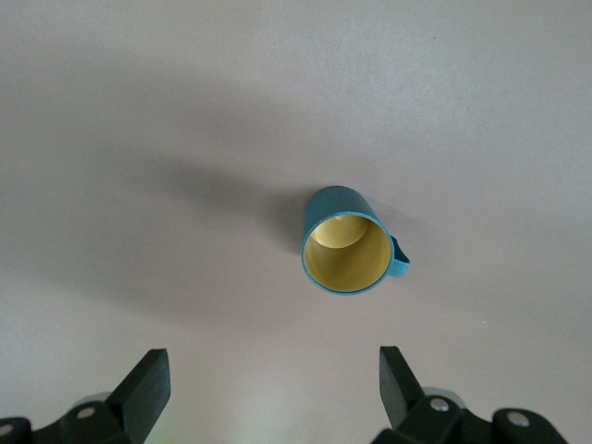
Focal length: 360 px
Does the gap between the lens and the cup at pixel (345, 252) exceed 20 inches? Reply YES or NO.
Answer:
NO
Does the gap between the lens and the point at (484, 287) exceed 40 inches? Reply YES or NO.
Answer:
NO
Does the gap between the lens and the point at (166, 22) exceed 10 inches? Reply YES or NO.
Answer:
YES
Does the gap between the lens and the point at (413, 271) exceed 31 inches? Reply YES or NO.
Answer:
NO
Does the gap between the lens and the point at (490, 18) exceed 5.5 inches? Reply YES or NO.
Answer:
YES
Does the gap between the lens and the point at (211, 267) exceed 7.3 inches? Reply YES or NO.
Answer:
YES
